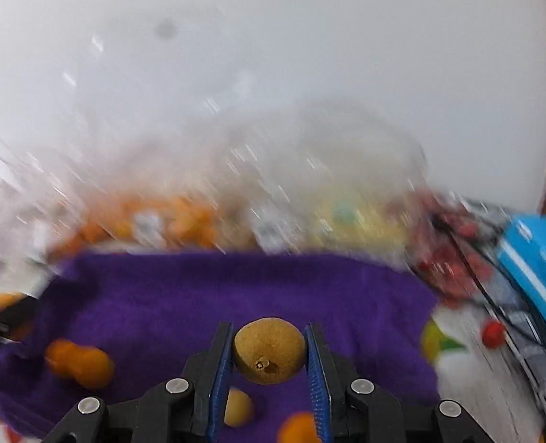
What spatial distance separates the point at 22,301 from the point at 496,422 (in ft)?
1.14

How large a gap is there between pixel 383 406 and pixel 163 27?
0.34 metres

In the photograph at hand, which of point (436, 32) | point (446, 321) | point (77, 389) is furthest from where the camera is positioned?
point (436, 32)

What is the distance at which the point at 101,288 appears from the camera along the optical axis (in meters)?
0.28

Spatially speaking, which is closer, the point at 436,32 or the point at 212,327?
the point at 212,327

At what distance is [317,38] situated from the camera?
33.5 centimetres

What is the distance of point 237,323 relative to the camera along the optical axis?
24.3 centimetres

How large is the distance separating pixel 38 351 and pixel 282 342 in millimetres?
248

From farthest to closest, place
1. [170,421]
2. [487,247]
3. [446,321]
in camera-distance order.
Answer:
[487,247], [446,321], [170,421]

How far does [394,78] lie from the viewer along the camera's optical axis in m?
0.35

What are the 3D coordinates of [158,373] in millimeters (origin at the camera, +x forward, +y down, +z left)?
(196, 117, 91)

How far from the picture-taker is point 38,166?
0.833 feet

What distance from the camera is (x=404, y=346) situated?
0.17 metres

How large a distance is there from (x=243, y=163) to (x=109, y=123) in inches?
8.03

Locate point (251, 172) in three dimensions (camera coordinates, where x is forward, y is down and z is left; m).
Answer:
(0.276, -0.047, 0.020)

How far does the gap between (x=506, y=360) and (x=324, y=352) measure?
0.723ft

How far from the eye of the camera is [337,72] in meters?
0.35

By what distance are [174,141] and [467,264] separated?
33.4 cm

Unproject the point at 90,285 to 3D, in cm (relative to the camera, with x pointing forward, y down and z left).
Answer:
(27.7, 6.6, 20.5)

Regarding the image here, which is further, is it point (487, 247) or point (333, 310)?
point (487, 247)

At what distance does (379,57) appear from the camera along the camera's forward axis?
0.34 metres

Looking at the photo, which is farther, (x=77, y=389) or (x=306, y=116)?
(x=306, y=116)

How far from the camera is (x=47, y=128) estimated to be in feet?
1.36
